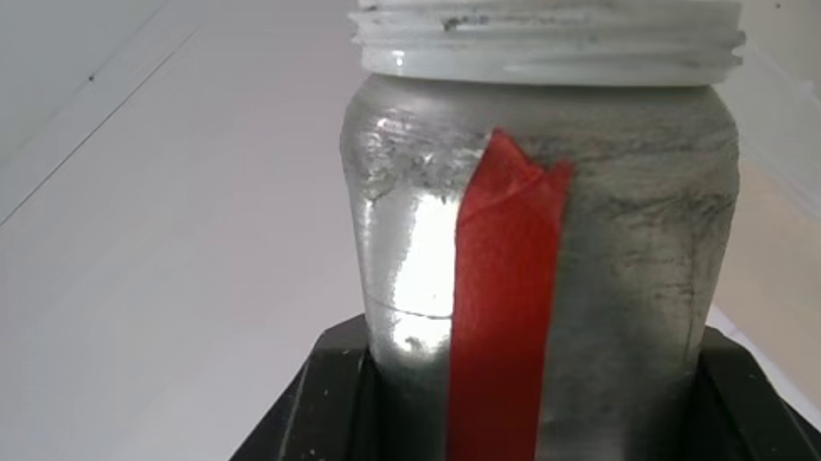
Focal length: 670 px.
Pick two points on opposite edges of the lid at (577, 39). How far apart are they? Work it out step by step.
True size ≈ 3.9 cm
Edges: (354, 39), (742, 39)
Size in the image = 742 - 354 = 388 px
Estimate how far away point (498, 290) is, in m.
0.06
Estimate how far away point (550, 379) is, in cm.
6.7
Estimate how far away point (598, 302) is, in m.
0.06
